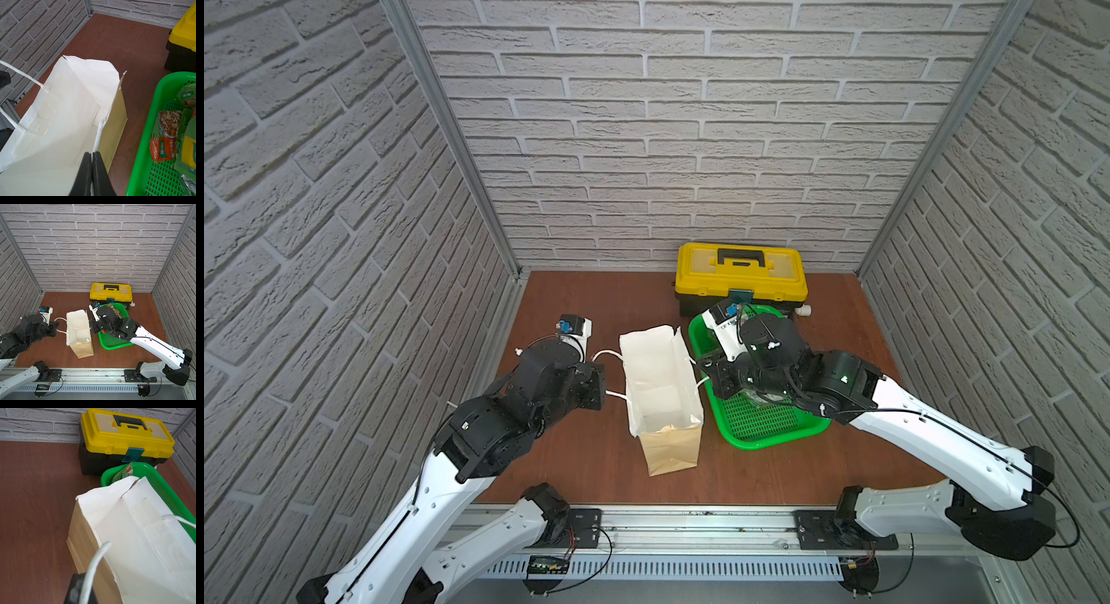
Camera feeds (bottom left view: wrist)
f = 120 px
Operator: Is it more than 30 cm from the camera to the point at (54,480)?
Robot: yes
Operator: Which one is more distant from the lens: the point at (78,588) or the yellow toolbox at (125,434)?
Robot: the yellow toolbox at (125,434)
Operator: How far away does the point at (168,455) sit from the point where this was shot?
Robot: ~52.5 cm
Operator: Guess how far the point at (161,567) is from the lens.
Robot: ~24.0 cm
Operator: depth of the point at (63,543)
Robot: ~37.8 cm
